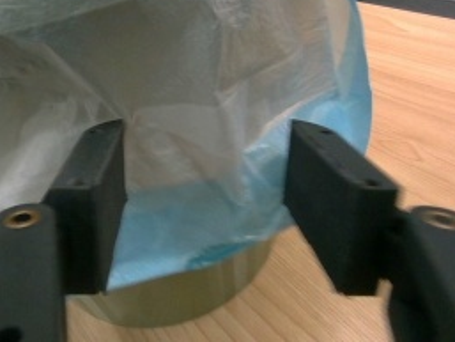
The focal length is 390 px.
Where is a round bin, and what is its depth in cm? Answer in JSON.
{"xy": [188, 295], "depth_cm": 19.7}
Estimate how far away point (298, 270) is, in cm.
22.3
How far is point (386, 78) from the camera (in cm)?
34.6
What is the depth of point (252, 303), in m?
0.213
